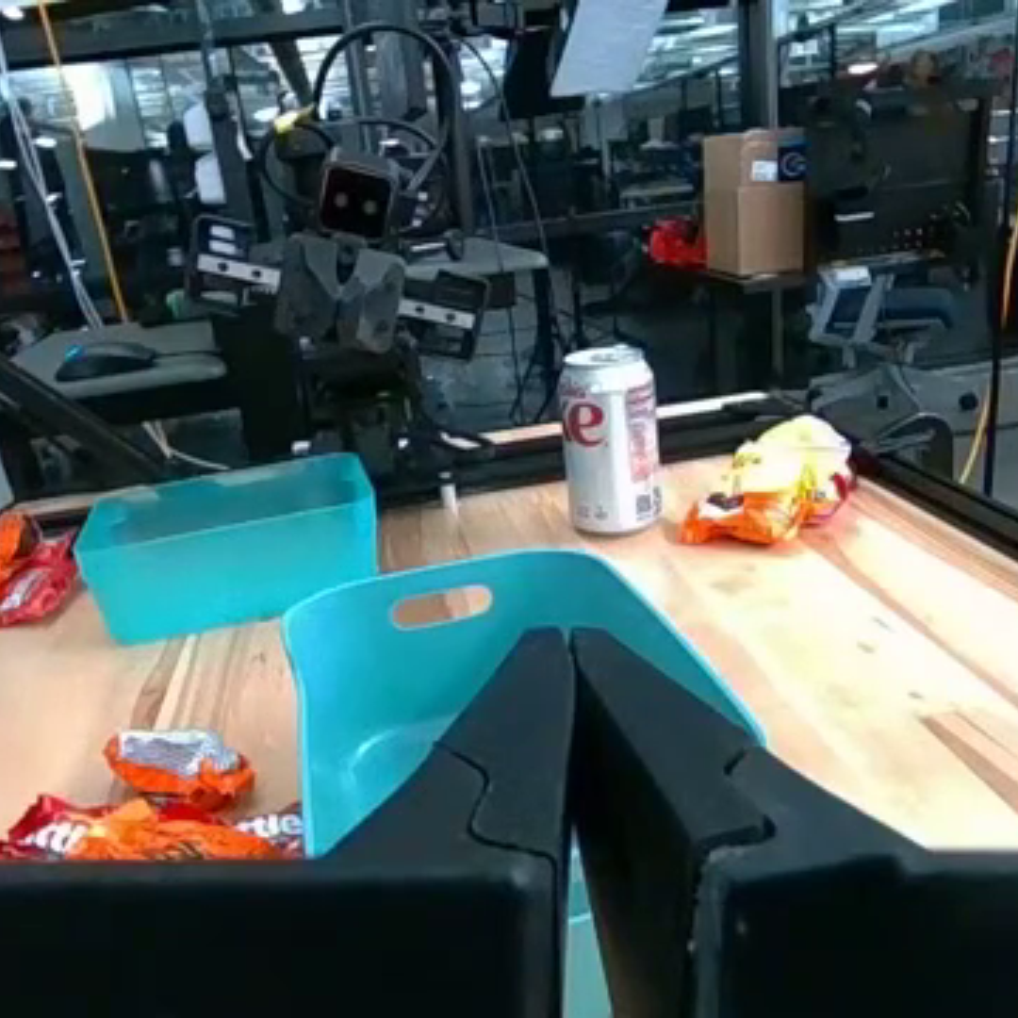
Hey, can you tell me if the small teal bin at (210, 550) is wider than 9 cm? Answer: yes
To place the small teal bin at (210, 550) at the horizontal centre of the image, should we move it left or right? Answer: right
